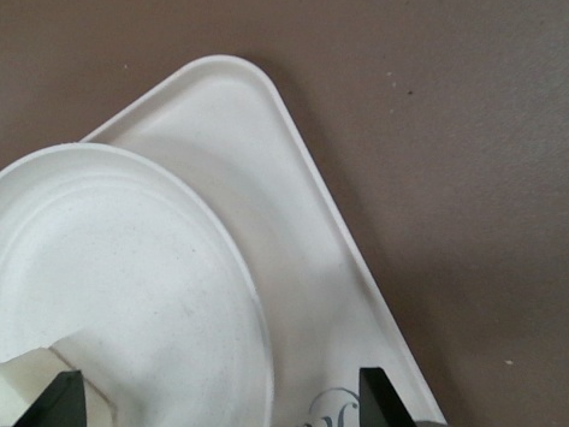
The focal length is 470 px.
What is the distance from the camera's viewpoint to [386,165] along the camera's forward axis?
0.196m

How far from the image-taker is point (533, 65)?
0.589 ft

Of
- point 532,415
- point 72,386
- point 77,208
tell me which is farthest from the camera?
point 77,208

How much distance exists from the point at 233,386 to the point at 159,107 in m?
0.138

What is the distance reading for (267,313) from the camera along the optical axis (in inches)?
8.20

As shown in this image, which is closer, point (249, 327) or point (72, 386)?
point (72, 386)

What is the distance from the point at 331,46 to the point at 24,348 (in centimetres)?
22.5

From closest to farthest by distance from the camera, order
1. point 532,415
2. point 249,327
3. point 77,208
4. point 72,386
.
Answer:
point 72,386
point 532,415
point 249,327
point 77,208

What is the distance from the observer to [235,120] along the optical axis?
0.216 metres

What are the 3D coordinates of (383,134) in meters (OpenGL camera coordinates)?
(0.041, 0.033, -0.197)

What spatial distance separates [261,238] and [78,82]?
0.449 feet

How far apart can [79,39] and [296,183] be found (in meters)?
0.149

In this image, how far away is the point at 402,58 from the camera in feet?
0.639

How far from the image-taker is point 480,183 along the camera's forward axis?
0.606 ft

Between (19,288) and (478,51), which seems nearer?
(478,51)

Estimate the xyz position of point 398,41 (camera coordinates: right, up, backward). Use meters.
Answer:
(0.047, 0.072, -0.195)

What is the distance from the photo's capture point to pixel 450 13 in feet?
0.620

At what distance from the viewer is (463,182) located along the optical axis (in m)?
0.187

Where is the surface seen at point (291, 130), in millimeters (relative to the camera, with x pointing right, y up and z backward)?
(3, 36, -201)

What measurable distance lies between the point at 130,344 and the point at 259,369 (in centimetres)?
6.9

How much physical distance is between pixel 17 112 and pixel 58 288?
106 mm

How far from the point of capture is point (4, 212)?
0.775 feet
